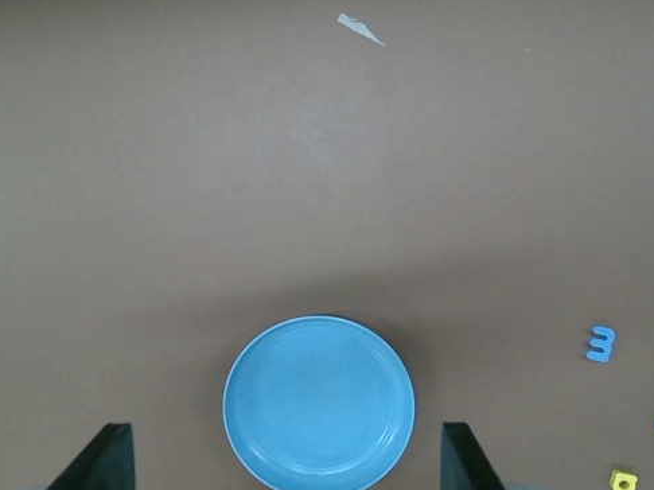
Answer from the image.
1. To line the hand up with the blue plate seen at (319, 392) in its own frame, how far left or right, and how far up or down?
Right 7 mm, then down 136 mm.
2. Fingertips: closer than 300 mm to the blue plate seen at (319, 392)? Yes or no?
No.
